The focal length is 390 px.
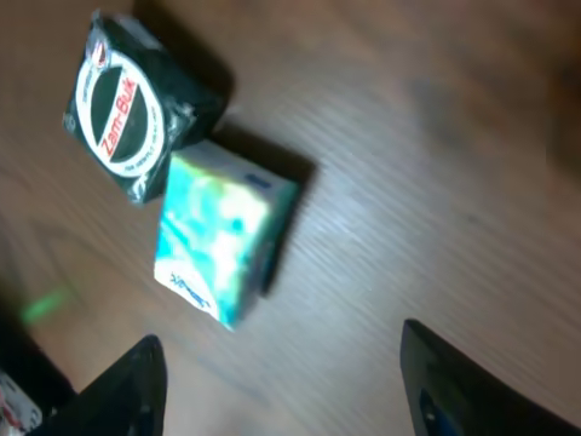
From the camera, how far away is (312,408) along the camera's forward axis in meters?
0.221

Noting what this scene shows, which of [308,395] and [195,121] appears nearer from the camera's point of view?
[195,121]

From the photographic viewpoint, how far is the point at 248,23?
156 mm

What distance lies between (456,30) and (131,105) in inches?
5.11

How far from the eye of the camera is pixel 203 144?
0.175m

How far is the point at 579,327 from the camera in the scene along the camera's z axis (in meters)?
0.142

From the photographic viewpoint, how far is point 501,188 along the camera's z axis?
0.450 ft

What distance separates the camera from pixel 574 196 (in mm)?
129

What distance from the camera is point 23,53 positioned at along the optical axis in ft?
0.735

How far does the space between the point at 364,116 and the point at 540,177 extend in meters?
0.062

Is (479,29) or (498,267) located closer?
(479,29)

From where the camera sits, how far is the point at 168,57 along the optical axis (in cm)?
16.8

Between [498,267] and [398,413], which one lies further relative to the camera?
[398,413]

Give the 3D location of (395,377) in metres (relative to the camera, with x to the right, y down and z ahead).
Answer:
(0.049, 0.075, 0.187)

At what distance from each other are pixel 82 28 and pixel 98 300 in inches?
7.34

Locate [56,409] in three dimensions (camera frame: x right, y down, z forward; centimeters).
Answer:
(-22.3, 18.3, 36.1)

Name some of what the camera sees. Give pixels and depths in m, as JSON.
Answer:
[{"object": "round white logo", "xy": [136, 109], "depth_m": 0.168}, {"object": "teal packet", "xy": [220, 230], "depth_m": 0.163}]

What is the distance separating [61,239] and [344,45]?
24.4cm
